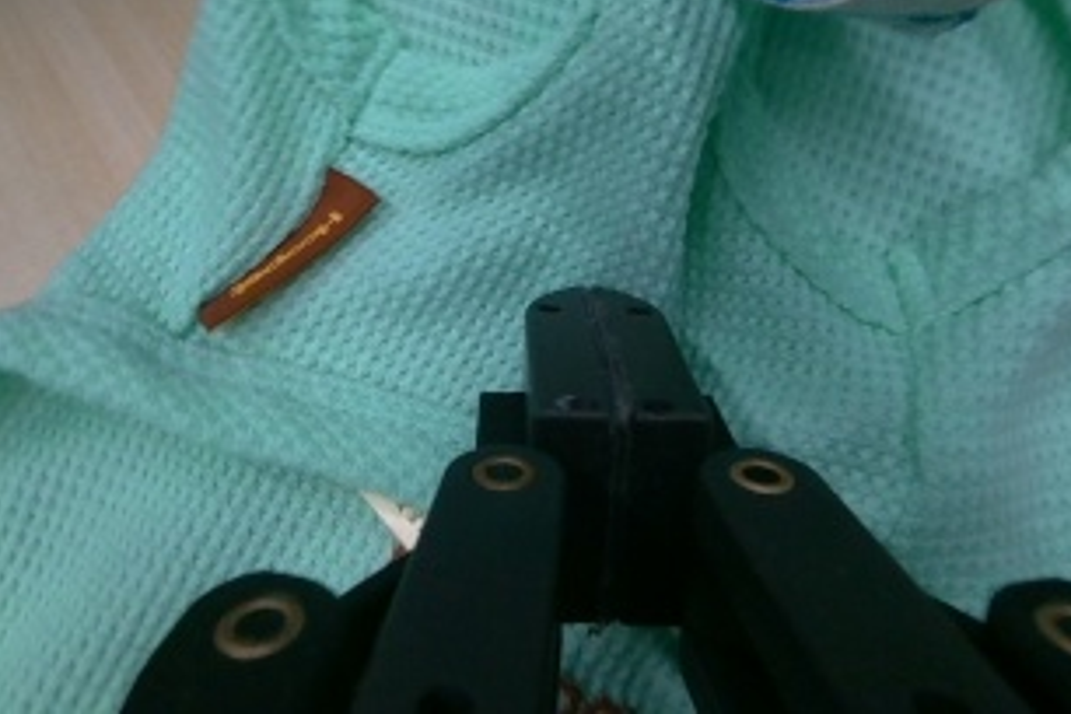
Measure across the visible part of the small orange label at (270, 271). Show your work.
Real span ≈ 3.5 cm
Edges: (214, 328), (360, 182)
Apparent span = sqrt((360 - 214)^2 + (328 - 182)^2) = 206 px
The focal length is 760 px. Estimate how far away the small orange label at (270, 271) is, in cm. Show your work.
Distance = focal length * real span / apparent span = 760 * 3.5 / 206 = 12.9 cm
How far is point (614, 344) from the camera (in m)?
0.083
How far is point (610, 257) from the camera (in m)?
0.102
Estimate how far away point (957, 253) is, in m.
0.119
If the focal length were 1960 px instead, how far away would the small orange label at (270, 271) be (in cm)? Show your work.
Distance = focal length * real span / apparent span = 1960 * 3.5 / 206 = 33.3 cm
